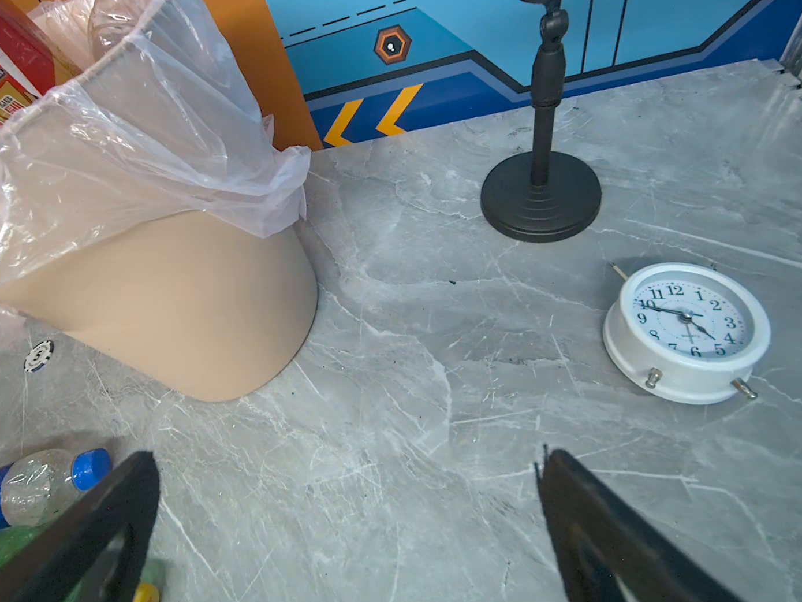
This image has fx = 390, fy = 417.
(1) Pushed sideways the long way to the frame's border, which border does the white round clock at (x=686, y=333) hit, left or right?
Solution: Left.
(2) After a top-bottom mirror of this image, would the part of the beige bin at (x=166, y=297) sit in the left or right half?
Solution: Left.
